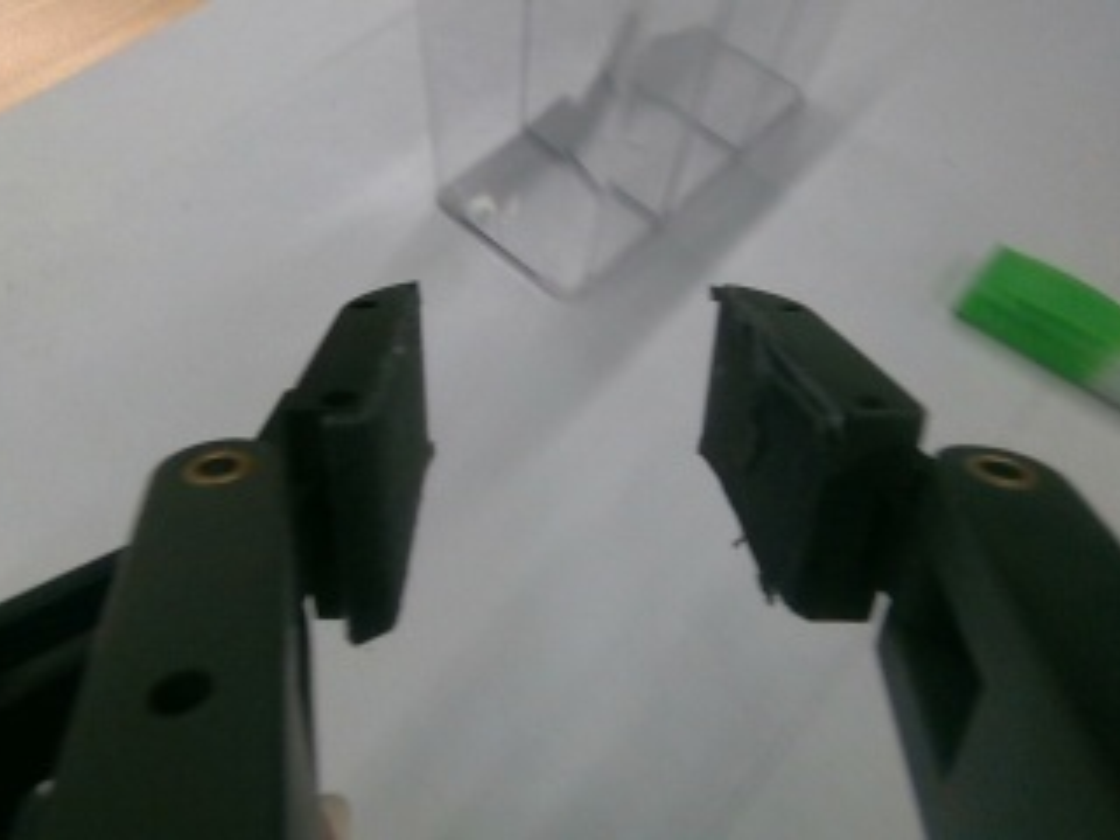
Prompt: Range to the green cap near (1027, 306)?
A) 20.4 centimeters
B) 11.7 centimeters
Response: A) 20.4 centimeters

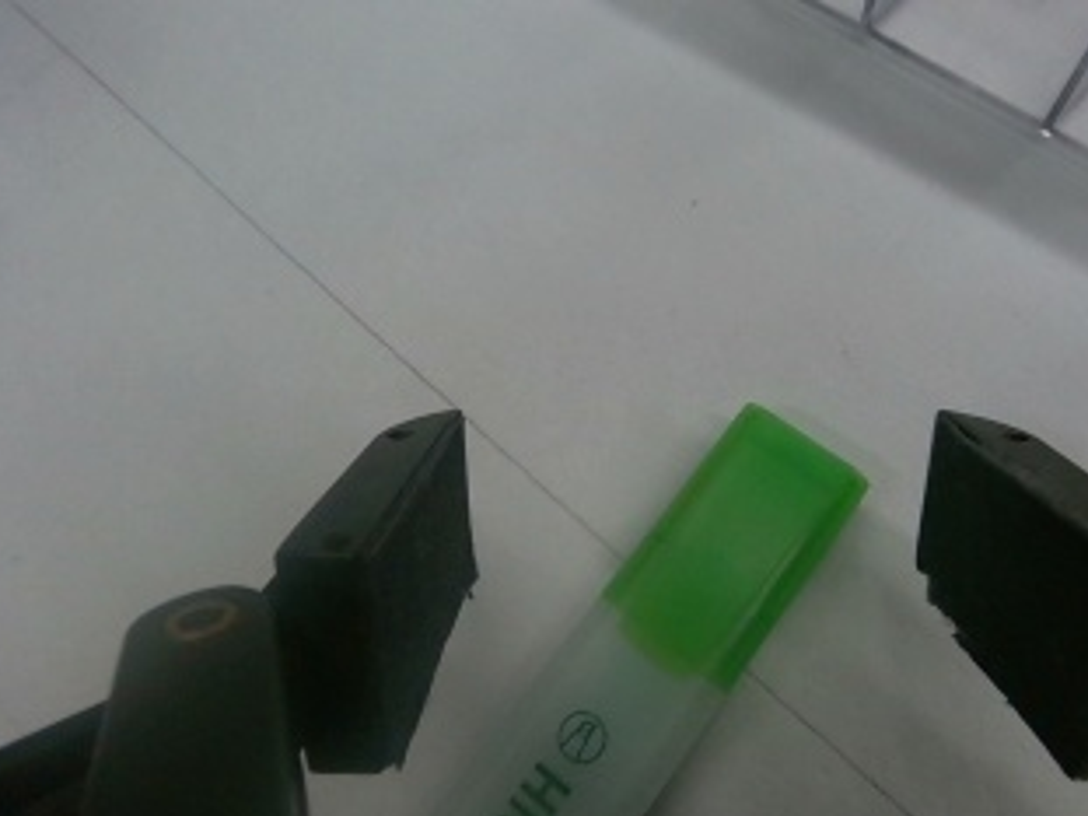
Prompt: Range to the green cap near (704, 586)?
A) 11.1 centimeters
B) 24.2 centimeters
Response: A) 11.1 centimeters

